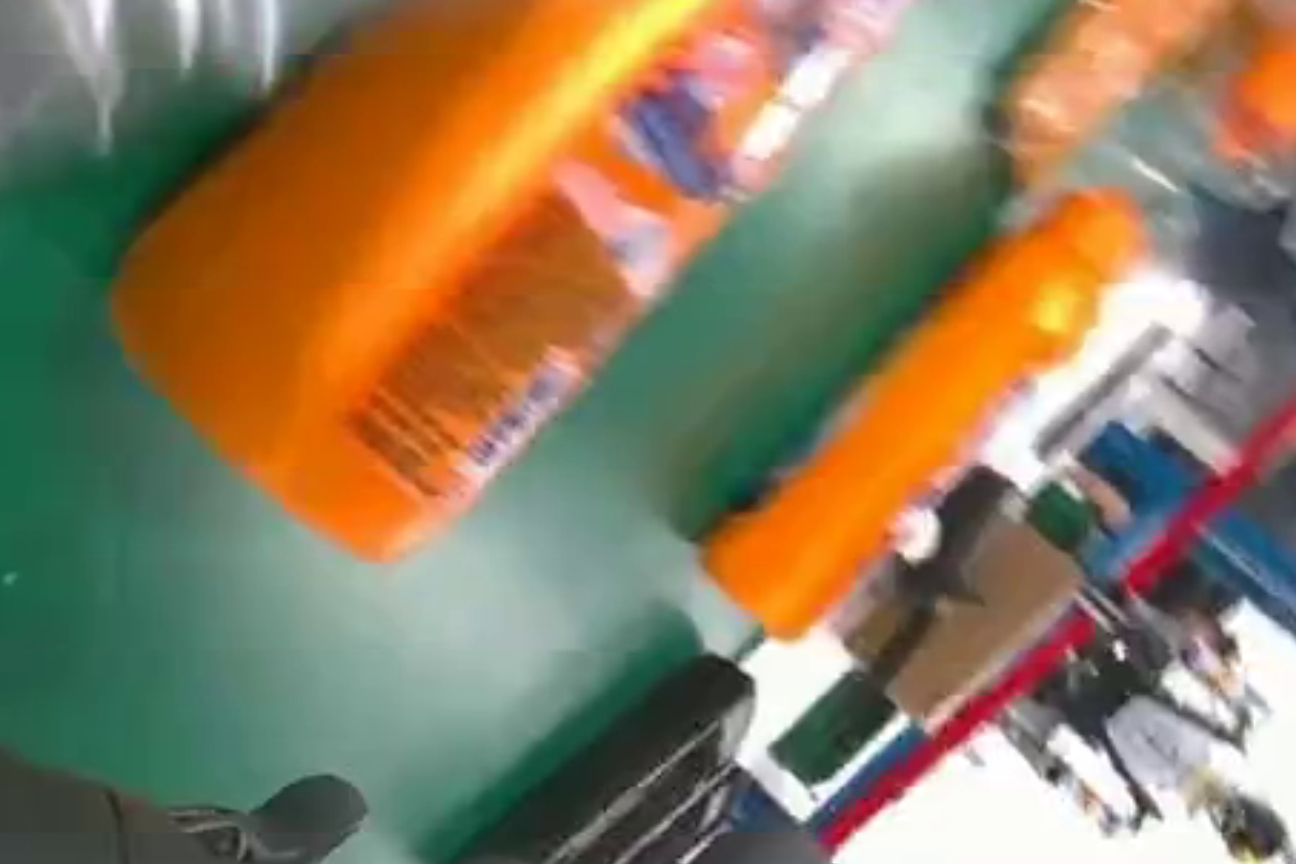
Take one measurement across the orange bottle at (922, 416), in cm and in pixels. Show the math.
Physical size ≈ 26.0 cm
Endpoints: (741, 606), (1129, 202)
Size in the image = sqrt((1129 - 741)^2 + (606 - 202)^2) = 560 px
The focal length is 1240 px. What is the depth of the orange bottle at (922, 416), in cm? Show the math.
Depth = focal length * physical size / size in the image = 1240 * 26.0 / 560 = 57.6 cm
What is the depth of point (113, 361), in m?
0.269
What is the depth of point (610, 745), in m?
0.815
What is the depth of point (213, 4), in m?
0.218
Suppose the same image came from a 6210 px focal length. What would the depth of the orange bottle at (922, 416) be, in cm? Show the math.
Depth = focal length * physical size / size in the image = 6210 * 26.0 / 560 = 288.3 cm
